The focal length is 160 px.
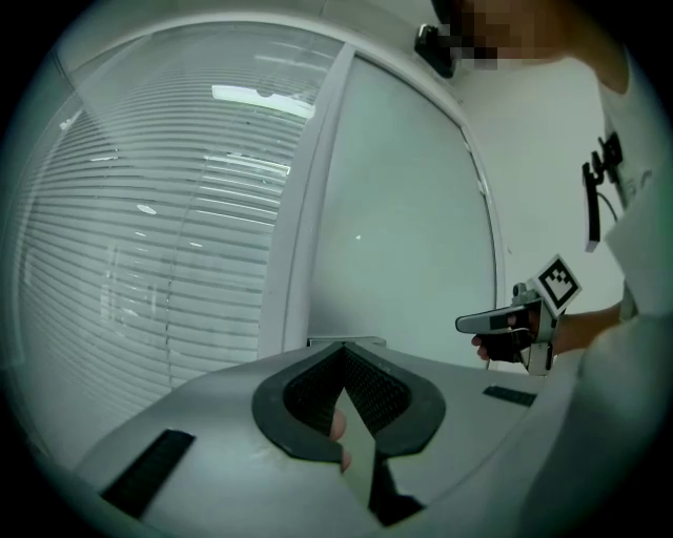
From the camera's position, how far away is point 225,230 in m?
0.204

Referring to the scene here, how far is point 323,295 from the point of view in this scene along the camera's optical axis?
0.285 m

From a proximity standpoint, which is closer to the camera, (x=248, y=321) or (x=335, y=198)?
(x=248, y=321)

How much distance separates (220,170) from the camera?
202mm

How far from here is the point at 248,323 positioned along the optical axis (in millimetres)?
208

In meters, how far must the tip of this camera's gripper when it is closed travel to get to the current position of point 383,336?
0.255

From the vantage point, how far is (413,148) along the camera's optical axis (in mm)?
434

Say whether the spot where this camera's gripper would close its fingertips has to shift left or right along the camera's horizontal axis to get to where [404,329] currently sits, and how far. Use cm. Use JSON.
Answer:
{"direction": "right", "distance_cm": 15.2}

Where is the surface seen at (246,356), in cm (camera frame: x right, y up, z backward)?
(-13.8, -13.7, -20.4)

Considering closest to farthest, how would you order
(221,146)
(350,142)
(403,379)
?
1. (403,379)
2. (221,146)
3. (350,142)

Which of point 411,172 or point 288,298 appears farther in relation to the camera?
point 411,172

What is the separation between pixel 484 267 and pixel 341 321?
2.262ft

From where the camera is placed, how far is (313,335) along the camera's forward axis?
0.270 metres

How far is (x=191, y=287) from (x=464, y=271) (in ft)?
2.353

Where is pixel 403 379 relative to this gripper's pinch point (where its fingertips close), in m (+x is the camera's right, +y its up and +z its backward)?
(0.021, 0.003, 0.051)

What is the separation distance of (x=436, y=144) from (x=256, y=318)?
859 millimetres

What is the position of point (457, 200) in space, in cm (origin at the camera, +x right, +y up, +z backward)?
(46.9, 26.1, -50.3)

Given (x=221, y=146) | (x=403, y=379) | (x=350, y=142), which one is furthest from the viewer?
(x=350, y=142)

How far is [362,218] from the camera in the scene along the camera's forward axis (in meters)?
0.328

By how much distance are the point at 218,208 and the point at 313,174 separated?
6.31 inches

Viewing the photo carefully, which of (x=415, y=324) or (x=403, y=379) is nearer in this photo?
(x=403, y=379)

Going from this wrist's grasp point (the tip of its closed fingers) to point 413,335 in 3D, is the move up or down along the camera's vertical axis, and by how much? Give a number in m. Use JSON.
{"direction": "down", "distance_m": 0.120}

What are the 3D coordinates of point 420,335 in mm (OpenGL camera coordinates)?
(216, -179, -368)

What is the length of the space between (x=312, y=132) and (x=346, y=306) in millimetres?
343

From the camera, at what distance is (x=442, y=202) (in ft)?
1.489

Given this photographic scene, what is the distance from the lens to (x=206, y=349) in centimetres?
18.3

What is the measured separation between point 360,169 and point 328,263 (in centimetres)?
23.9
